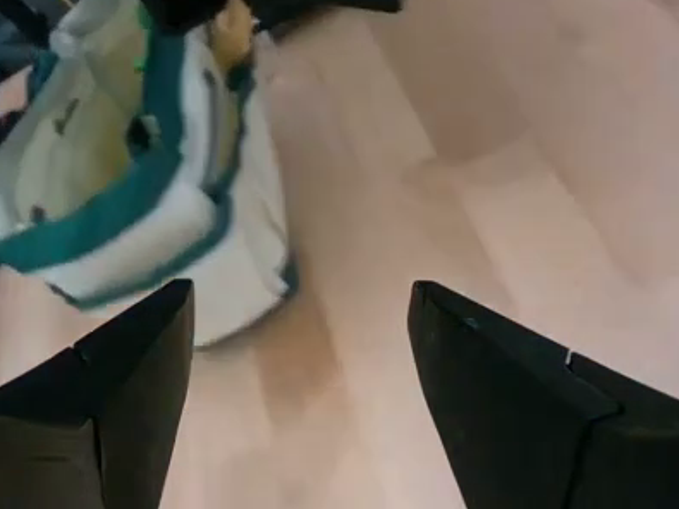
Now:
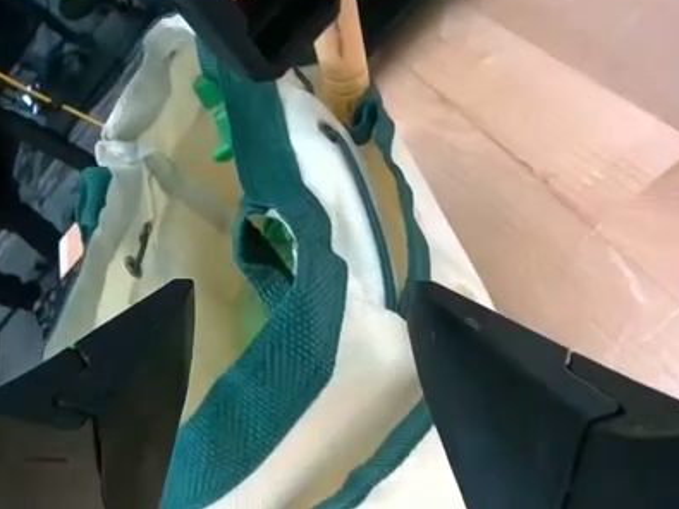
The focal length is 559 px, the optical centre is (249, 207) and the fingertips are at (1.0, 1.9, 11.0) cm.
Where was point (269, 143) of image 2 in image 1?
[165, 74]
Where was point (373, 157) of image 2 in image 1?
[233, 101]
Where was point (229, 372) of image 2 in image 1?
[102, 191]
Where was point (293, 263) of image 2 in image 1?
[153, 148]
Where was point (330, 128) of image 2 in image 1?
[211, 75]
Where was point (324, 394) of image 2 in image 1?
[145, 221]
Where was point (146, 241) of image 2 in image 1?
[72, 112]
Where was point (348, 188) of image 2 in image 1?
[203, 116]
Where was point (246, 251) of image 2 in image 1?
[131, 135]
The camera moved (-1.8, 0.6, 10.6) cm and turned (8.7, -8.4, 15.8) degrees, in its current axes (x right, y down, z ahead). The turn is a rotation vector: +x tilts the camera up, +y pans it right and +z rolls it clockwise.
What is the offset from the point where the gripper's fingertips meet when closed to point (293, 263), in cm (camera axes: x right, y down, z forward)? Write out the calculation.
Match in image 1: (153, 148)
Lens distortion: small
Without the rotation = (153, 148) rotated by (-8.7, 8.4, -15.8) degrees = (234, 249)
Parallax in x = 234 - 293 = -59 px
Pixels from centre = 234 - 249 = -15 px
Depth = (focal length * move right - pixels from centre * move ahead) / parallax = (559 * (-1.8) - (-15) * 10.6) / (-59) = (-1006.2 - (-159)) / (-59) = -847.2 / (-59) = 14.4 cm
Right of the camera = (x - centre x) * depth / focal length = (293 - 249) * 14.4 / 559 = 1.1 cm
Down from the camera = (y - centre y) * depth / focal length = (263 - 207) * 14.4 / 559 = 1.4 cm
Offset = (right, down, depth) - fingertips = (1.1, 1.4, 14.4) - (1.0, 1.9, 11.0) = (0.1, -0.5, 3.4) cm
Between the fingers? no
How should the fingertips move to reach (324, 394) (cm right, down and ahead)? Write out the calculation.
Match in image 1: (145, 221)
Lens distortion: small
Without the rotation = (145, 221) rotated by (-8.7, 8.4, -15.8) degrees = (246, 322)
Parallax in x = 246 - 324 = -78 px
Pixels from centre = 246 - 249 = -3 px
Depth = (focal length * move right - pixels from centre * move ahead) / parallax = (559 * (-1.8) - (-3) * 10.6) / (-78) = (-1006.2 - (-31.8)) / (-78) = -974.4 / (-78) = 12.5 cm
Right of the camera = (x - centre x) * depth / focal length = (324 - 249) * 12.5 / 559 = 1.7 cm
Down from the camera = (y - centre y) * depth / focal length = (394 - 207) * 12.5 / 559 = 4.2 cm
Offset = (right, down, depth) - fingertips = (1.7, 4.2, 12.5) - (1.0, 1.9, 11.0) = (0.7, 2.3, 1.5) cm
Between the fingers? no
